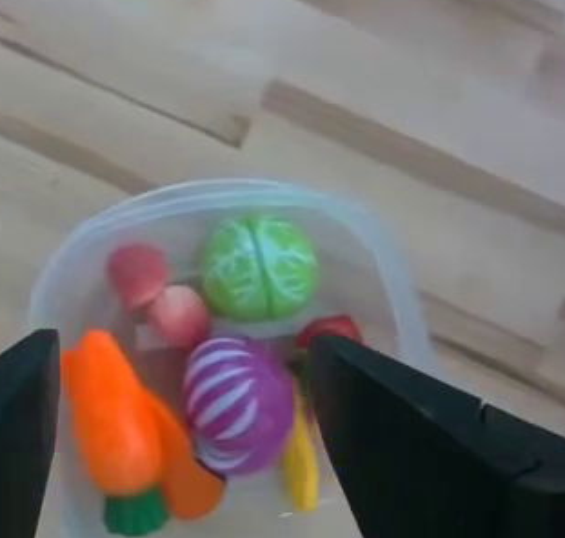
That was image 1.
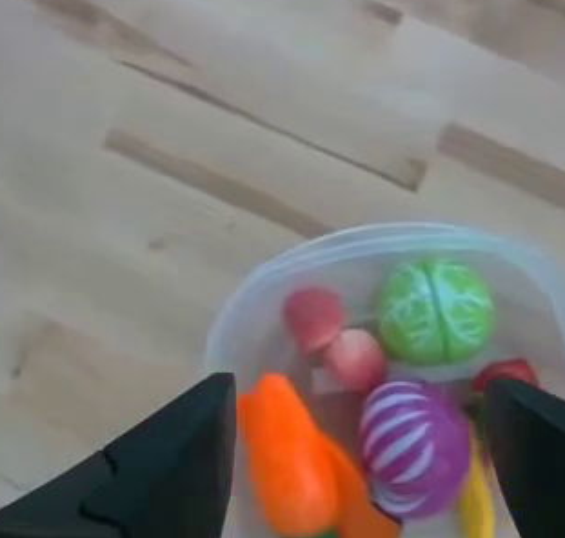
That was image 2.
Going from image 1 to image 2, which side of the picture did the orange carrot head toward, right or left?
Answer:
right
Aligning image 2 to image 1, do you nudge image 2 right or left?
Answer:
left
